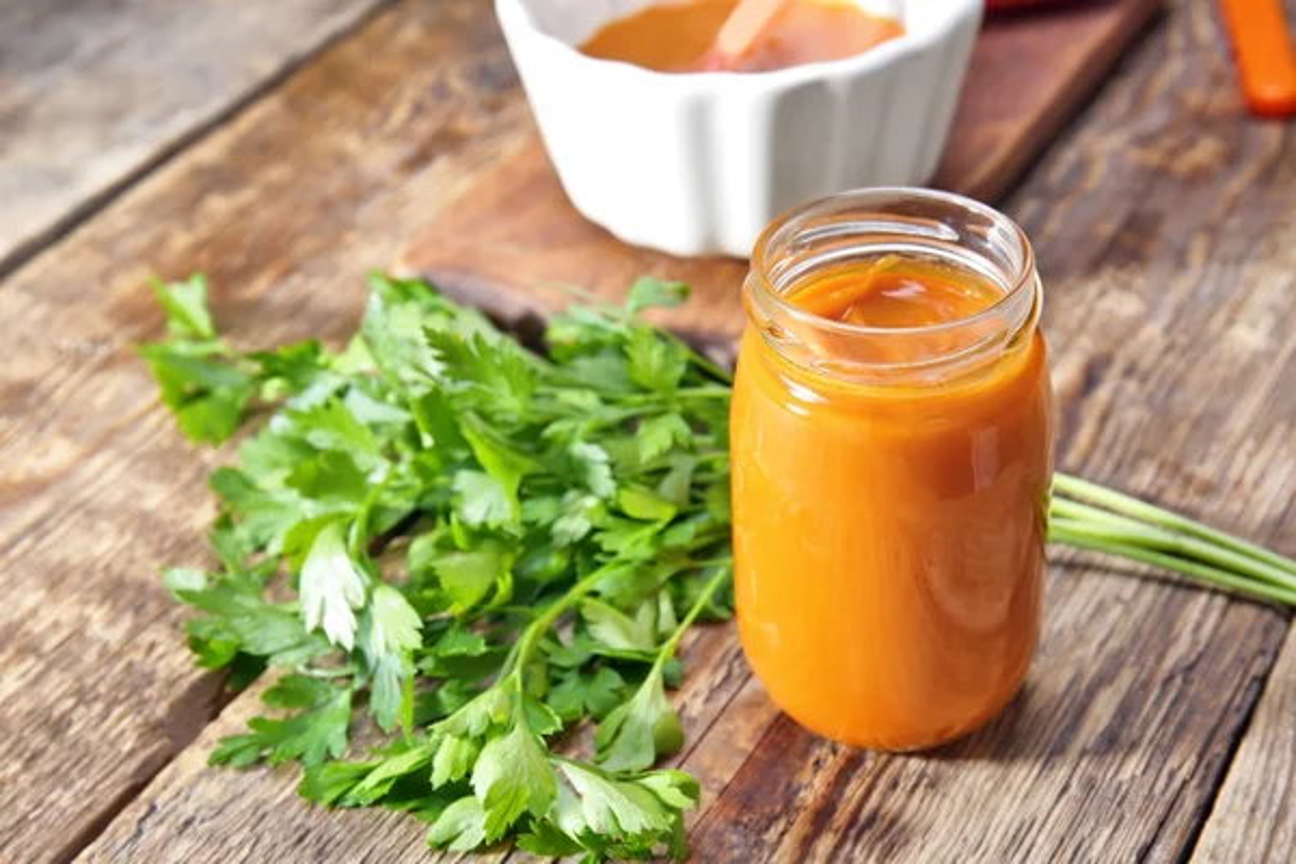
Input: The glass jar — how wide is it in reality? (in millimeters)
Output: 76mm
Input: please estimate depth for the glass jar
(in millimeters)
Output: 600mm
Input: The glass jar and the jar rim: which is the larger item?
Output: The glass jar
Input: Let me know the depth of the green parsley leaf seen at (292,729). (in millimeters)
Output: 660mm
Input: Find the distance between the jar rim and the camera. (in millimeters)
Output: 634mm
Input: Not the pixel distance, the real one: how far is the green parsley leaf seen at (292,729) from the jar rim seen at (880,197)? (in millimeters)
Output: 202mm
